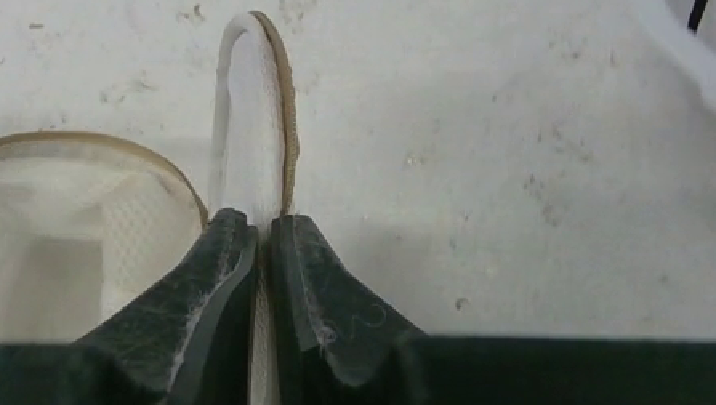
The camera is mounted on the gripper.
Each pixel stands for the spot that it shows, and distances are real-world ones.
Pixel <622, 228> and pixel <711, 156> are 0.058 m apart.
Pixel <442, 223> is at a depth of 0.383 m.
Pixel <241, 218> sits 0.135 m from the camera.
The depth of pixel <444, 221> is 0.383 m.
